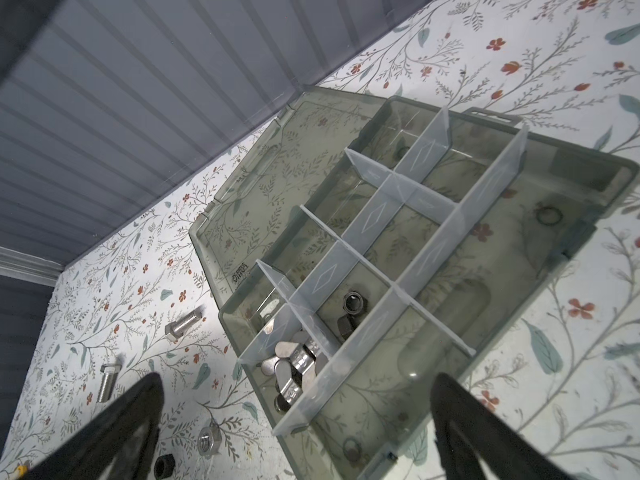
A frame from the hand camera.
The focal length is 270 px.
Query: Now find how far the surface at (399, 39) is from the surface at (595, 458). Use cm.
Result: Approximately 44.5 centimeters.
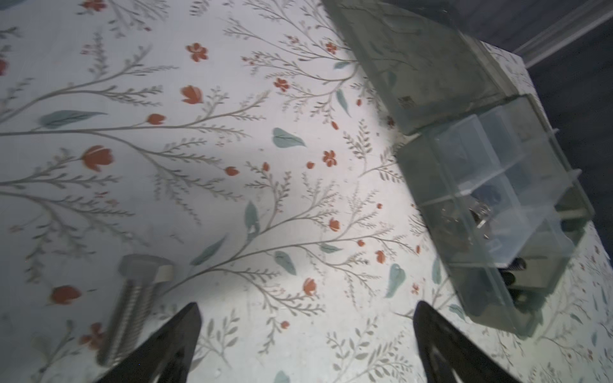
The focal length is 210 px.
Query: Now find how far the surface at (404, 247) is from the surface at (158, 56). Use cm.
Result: Approximately 27.0 centimeters.
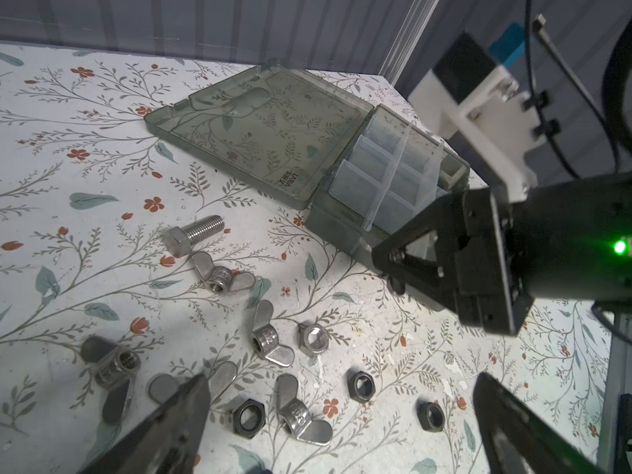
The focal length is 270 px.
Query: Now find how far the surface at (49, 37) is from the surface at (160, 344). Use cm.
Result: Approximately 40.1 centimeters.
